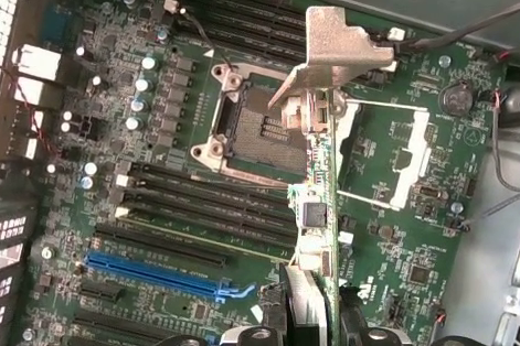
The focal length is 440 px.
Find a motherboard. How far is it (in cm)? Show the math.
Location: (182, 191)
Edge pixels: (43, 166), (451, 262)
Size in the image = sqrt((451 - 43)**2 + (262 - 166)**2) = 419 px
Real size ~ 28.1 cm
Distance = focal length * real size / size in the image = 440 * 28.1 / 419 = 29.5 cm
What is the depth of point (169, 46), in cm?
28.9
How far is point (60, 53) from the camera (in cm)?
26.0
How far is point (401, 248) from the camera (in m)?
0.301
